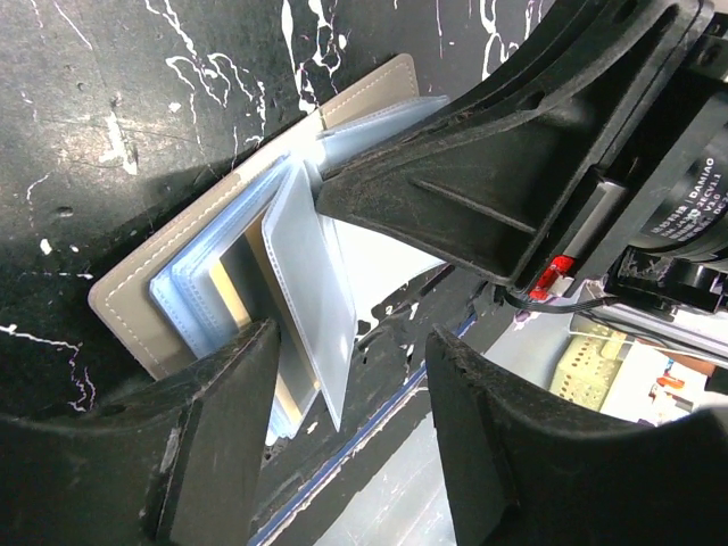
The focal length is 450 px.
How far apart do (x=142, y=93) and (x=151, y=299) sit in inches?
2.26

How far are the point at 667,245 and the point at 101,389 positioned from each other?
20.8cm

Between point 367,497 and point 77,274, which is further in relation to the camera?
point 367,497

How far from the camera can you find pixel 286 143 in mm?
157

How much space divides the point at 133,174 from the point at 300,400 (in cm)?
10.1

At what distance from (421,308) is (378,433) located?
0.087 metres

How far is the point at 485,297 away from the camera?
14.57 inches

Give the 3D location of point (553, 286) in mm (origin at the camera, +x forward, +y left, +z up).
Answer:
(163, -73, -4)

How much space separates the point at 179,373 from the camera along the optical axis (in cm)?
9.8

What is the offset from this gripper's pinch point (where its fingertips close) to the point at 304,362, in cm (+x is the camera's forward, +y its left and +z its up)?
(2.1, 1.8, -1.4)

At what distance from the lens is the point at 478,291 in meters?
0.357

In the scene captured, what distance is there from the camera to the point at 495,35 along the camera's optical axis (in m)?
0.247

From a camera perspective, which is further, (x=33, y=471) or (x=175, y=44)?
(x=175, y=44)

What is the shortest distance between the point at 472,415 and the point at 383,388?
20.5 cm

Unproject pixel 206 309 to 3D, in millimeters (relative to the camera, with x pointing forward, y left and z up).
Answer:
(136, 46, -10)

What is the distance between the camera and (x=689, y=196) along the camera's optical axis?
0.493 feet

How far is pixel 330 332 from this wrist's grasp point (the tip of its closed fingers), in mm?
24

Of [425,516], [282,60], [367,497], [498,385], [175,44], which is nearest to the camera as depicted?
[498,385]

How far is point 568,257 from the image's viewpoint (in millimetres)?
158

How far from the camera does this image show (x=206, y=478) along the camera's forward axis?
0.269ft

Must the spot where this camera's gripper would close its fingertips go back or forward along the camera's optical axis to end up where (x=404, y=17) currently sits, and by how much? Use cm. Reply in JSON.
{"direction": "forward", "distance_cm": 3.6}

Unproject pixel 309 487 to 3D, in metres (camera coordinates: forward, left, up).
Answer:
(0.255, 0.026, -0.121)

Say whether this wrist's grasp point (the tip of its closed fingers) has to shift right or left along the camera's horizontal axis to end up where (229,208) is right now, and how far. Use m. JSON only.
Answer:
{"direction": "left", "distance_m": 0.039}

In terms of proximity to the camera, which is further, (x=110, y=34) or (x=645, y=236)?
(x=645, y=236)

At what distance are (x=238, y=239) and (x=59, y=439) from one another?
9.8 centimetres

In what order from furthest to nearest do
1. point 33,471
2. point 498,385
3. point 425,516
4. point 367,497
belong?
point 425,516
point 367,497
point 498,385
point 33,471

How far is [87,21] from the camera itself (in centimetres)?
10.3
